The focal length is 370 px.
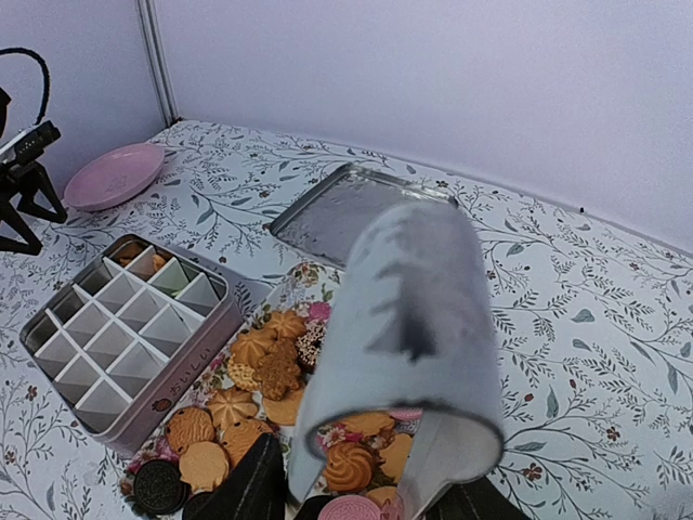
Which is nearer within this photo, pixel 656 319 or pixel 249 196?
pixel 656 319

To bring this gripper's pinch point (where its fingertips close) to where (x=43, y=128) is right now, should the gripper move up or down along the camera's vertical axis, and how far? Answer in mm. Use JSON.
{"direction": "up", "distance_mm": 186}

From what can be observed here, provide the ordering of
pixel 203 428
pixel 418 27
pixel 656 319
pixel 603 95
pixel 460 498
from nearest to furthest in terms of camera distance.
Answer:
pixel 460 498
pixel 203 428
pixel 656 319
pixel 603 95
pixel 418 27

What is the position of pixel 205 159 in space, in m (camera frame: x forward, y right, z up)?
(0.599, -0.250, 0.171)

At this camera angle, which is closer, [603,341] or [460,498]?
[460,498]

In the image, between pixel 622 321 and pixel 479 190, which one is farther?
pixel 479 190

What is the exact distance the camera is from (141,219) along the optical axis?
0.482 m

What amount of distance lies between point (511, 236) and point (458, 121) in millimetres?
196

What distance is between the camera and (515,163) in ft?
1.656

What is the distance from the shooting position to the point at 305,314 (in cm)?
35.4

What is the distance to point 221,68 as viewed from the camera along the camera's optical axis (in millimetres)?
639

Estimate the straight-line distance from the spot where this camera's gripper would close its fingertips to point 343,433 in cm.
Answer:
18.0

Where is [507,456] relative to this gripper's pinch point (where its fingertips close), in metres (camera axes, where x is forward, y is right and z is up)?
(0.152, 0.125, -0.105)

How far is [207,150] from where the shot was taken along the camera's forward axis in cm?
62.7

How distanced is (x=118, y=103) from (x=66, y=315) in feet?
1.815

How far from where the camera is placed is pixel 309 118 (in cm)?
62.7

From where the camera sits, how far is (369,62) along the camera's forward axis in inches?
20.05

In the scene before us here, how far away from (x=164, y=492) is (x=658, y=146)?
2.215ft

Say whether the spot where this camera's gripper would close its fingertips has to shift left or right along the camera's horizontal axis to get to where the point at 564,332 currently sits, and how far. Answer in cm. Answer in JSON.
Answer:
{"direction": "right", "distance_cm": 21.9}

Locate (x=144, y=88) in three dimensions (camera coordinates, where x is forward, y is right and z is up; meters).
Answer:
(0.695, -0.465, 0.387)

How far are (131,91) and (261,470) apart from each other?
858 millimetres

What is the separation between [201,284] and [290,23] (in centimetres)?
45.3

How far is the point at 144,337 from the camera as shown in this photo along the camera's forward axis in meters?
0.281

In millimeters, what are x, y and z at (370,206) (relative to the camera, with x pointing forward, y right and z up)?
(473, 30, 66)

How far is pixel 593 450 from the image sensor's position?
0.237 m

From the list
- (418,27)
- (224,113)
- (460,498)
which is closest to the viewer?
(460,498)

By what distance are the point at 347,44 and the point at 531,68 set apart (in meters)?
0.275
